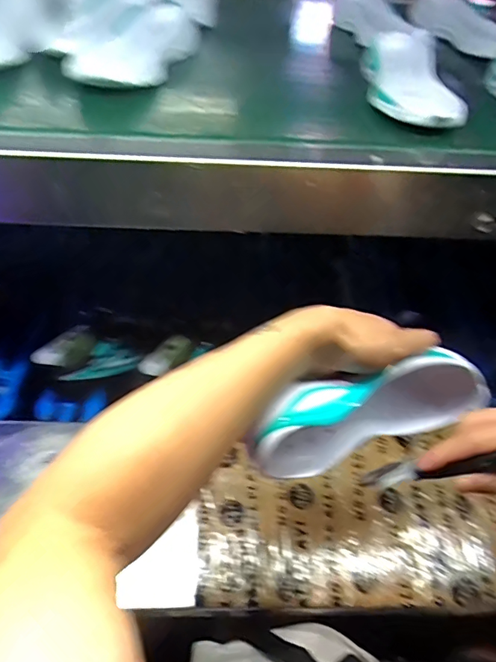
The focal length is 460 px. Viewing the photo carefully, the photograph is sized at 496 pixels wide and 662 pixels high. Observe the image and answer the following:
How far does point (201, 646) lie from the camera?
531 millimetres

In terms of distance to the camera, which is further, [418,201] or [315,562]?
[315,562]

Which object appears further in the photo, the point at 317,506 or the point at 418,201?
the point at 317,506

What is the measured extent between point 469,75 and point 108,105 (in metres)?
0.498

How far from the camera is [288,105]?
31.87 inches

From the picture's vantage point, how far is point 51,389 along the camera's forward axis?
0.710 m

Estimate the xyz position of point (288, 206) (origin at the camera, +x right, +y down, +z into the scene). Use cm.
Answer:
(4.9, -15.3, 57.0)

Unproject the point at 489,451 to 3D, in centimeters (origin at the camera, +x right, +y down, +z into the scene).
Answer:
(17.8, 8.8, 34.0)

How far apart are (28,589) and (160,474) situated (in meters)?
0.094

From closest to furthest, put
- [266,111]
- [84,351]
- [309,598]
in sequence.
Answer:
[309,598], [84,351], [266,111]

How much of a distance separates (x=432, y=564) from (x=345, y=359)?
0.340 meters

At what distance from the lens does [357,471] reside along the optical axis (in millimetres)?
616

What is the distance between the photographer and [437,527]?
23.20 inches

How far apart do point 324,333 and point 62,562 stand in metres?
0.232

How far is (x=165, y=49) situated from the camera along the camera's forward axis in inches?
22.77

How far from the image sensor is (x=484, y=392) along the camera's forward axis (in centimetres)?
45.3

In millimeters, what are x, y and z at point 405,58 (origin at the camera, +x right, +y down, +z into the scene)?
(203, -350, 595)

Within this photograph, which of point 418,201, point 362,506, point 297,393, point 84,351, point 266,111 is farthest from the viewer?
point 266,111

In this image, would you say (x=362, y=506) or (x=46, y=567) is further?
(x=362, y=506)

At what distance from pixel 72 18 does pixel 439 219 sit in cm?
55.4

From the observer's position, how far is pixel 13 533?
9.26 inches

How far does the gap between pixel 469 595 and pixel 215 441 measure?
1.408ft

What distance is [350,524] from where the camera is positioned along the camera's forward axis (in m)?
0.580
